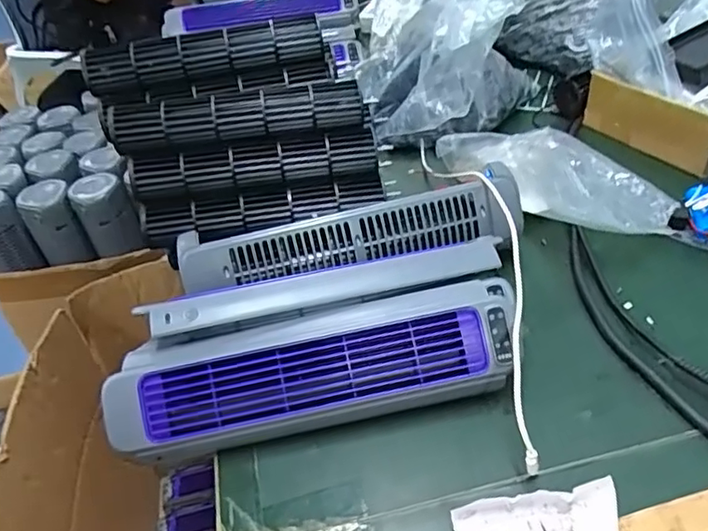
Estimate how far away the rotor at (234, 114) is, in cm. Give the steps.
Opposite edges: (104, 133), (363, 104)
Physical size ≈ 23.6 cm
Size in the image = √((363 − 104)² + (133 − 104)²) = 261 px
Focal length ≈ 590 px
Distance = focal length × physical size / size in the image = 590 × 23.6 / 261 = 53.3 cm
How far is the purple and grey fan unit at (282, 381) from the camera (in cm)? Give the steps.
Opposite edges: (101, 413), (511, 336)
Physical size ≈ 31.4 cm
Size in the image = √((511 − 101)² + (413 − 336)²) = 417 px
Distance = focal length × physical size / size in the image = 590 × 31.4 / 417 = 44.4 cm
